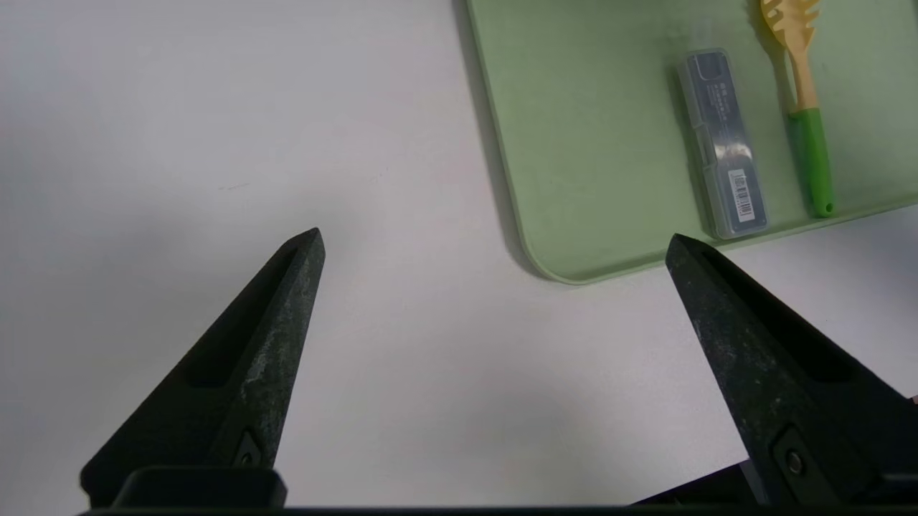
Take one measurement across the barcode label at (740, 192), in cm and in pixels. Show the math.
Real size: about 3.4 cm
Edges: (735, 170), (748, 221)
Size in pixels = sqrt((748 - 735)^2 + (221 - 170)^2) = 53 px
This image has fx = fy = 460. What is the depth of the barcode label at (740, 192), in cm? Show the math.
Distance = focal length * real size / size in pixels = 460 * 3.4 / 53 = 29.5 cm
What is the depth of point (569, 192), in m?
0.287
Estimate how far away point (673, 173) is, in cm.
30.5
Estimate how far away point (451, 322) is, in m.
0.267
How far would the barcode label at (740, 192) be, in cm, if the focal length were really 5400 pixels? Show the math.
Distance = focal length * real size / size in pixels = 5400 * 3.4 / 53 = 346.4 cm
